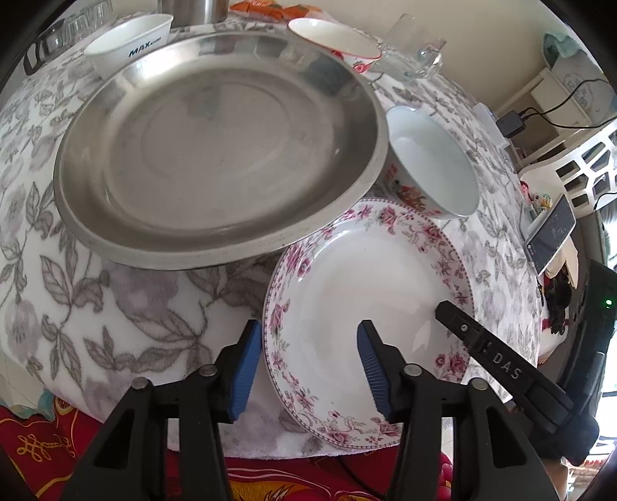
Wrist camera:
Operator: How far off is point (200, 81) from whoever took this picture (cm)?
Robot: 14.5 cm
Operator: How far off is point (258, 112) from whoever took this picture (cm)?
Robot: 15.1 cm
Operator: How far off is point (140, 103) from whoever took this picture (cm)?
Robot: 12.8 cm
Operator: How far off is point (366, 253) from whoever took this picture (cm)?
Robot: 17.6 cm
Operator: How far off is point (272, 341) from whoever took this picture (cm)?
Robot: 12.5 cm
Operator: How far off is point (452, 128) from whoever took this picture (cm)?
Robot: 27.7 cm
